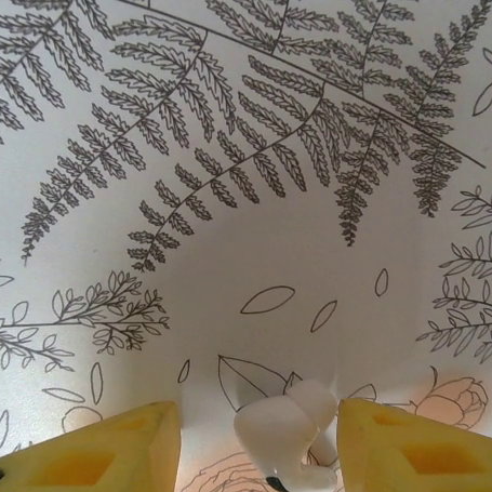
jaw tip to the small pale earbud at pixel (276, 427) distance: 0.4 cm
